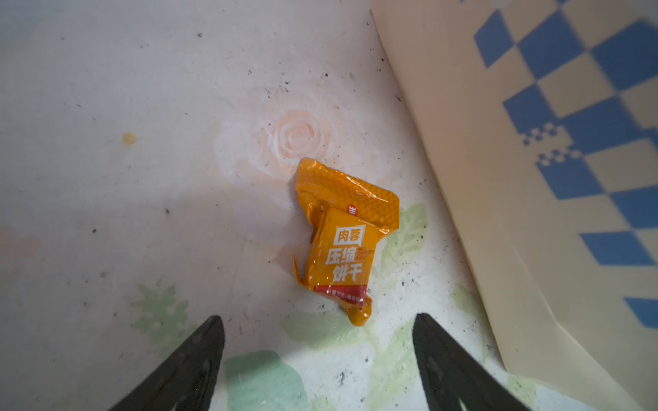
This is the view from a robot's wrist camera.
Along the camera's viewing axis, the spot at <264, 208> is 131 millimeters out.
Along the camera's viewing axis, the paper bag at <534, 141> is 76 millimeters out.
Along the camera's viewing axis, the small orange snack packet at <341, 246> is 118 millimeters out.
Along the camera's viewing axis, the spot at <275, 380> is 118 millimeters out.
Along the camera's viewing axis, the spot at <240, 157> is 131 millimeters out.
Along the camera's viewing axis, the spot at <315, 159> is 145 millimeters out.
